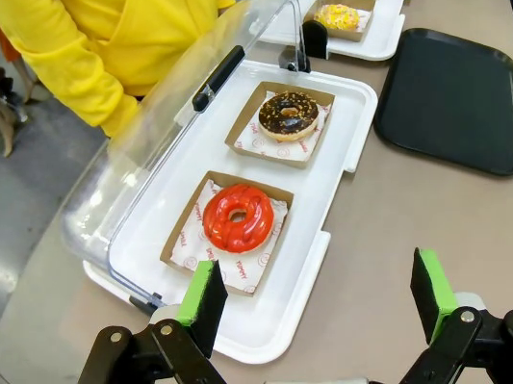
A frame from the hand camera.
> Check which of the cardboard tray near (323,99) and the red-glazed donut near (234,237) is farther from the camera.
Comparing how far the cardboard tray near (323,99) and the red-glazed donut near (234,237) are from the camera, the farther is the cardboard tray.
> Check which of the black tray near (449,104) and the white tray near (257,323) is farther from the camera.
Comparing how far the black tray near (449,104) and the white tray near (257,323) are from the camera, the farther is the black tray.
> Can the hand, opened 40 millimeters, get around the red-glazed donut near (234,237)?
no
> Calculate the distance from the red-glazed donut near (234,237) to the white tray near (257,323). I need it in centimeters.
Going straight from the red-glazed donut near (234,237) to the white tray near (257,323) covers 10.9 centimeters.
